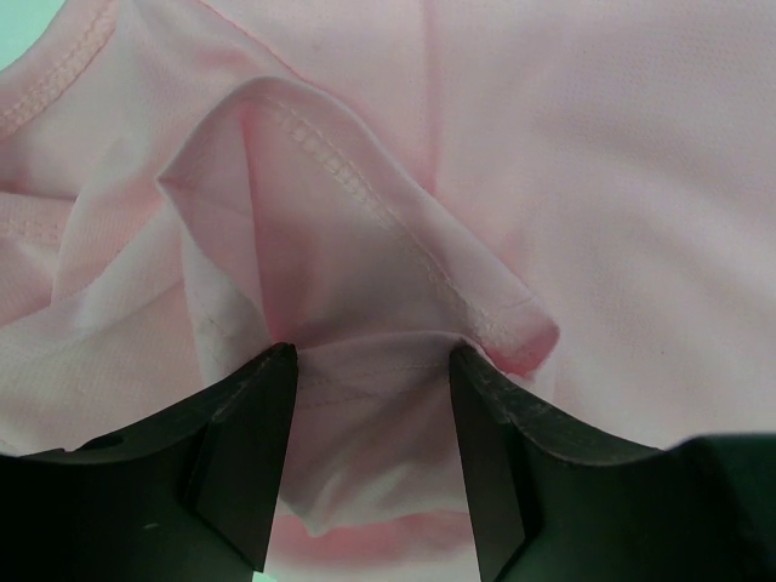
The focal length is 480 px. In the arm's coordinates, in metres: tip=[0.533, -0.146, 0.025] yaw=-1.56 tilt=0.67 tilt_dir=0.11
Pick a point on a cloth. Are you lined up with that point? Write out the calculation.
Cloth: at (372, 184)
Going straight down, the gripper lands at: (372, 349)
Offset right in the picture ≈ 0.002 m
Offset up in the picture ≈ 0.051 m
Picture right, in the arm's axes = (cos(yaw), sin(yaw)) = (cos(-1.56), sin(-1.56)) = (0.011, -1.000)
Picture up, in the arm's axes = (-sin(yaw), cos(yaw)) = (1.000, 0.011)
Move = offset right * picture right + offset up * picture up = 0.002 * (0.011, -1.000) + 0.051 * (1.000, 0.011) = (0.051, -0.001) m
Goal = tip + move = (0.533, -0.146) + (0.051, -0.001) = (0.584, -0.147) m
Length of the move = sqrt(0.051^2 + (-0.001)^2) = 0.051 m
Lined up (within 0.02 m)? 0.051 >= 0.02, so no
